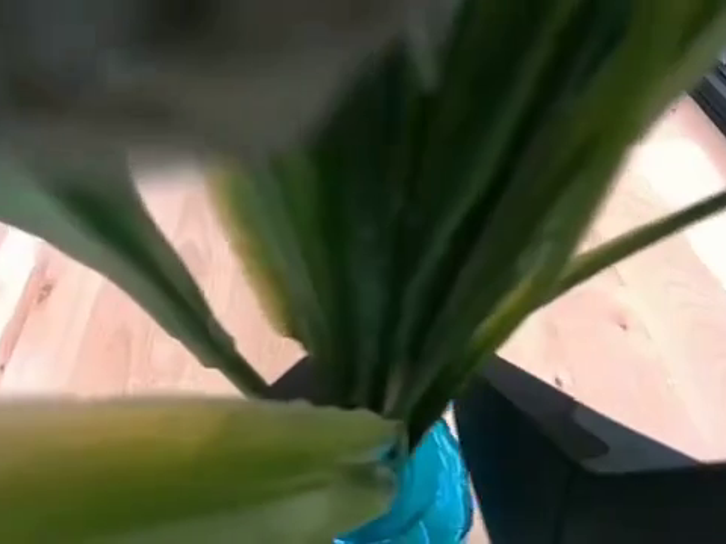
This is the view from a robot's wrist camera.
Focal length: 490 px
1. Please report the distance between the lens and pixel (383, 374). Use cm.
~8.2 cm
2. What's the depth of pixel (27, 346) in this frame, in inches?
~11.8 in
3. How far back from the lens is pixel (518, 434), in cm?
~7.3 cm
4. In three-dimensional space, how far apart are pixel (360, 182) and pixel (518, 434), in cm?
~4.4 cm
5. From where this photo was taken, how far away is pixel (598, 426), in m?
~0.068 m
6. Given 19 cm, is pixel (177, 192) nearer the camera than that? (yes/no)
no
